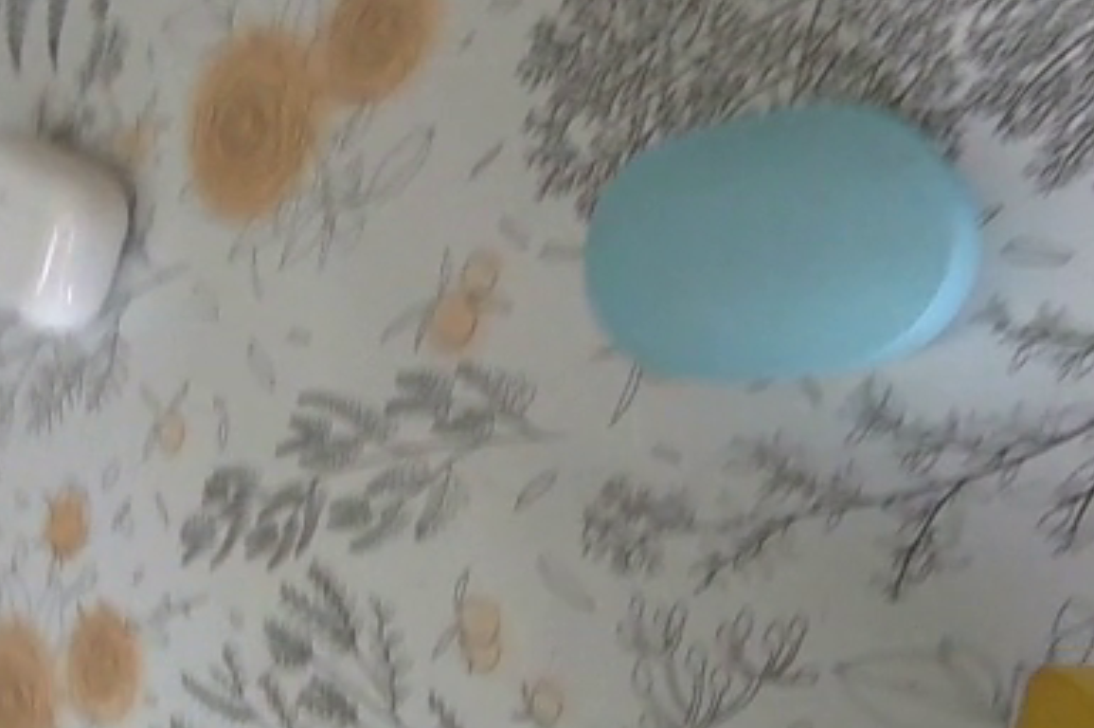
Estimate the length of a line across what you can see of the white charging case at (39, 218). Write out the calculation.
Real size ≈ 4.3 cm
Endpoints: (9, 309), (61, 153)
Size in pixels = sqrt((61 - 9)^2 + (309 - 153)^2) = 164 px
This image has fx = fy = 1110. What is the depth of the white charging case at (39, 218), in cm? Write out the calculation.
Distance = focal length * real size / size in pixels = 1110 * 4.3 / 164 = 29.1 cm
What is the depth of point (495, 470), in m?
0.22
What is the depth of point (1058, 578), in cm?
16.3
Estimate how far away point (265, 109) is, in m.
0.26
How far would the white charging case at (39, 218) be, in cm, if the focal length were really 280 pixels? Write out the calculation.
Distance = focal length * real size / size in pixels = 280 * 4.3 / 164 = 7.3 cm
